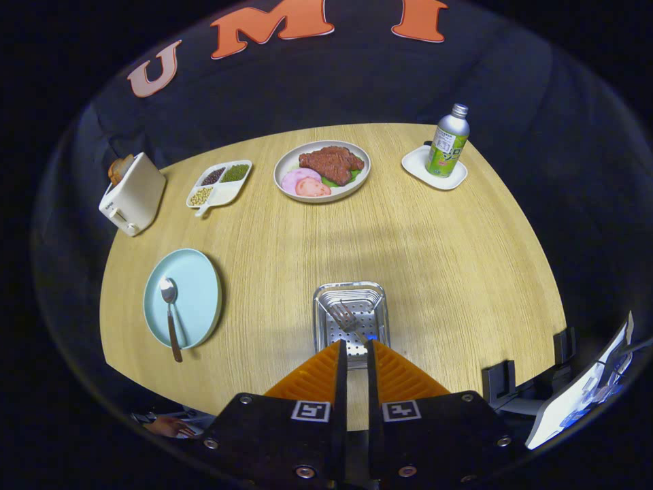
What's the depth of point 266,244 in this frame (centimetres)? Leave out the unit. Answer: 39.5
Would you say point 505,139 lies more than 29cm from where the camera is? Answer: yes
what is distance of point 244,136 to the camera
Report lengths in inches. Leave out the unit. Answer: 26.5
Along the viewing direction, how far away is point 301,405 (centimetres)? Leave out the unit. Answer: 6.4
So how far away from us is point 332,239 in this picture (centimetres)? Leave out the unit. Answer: 38.1
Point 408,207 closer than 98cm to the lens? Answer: yes
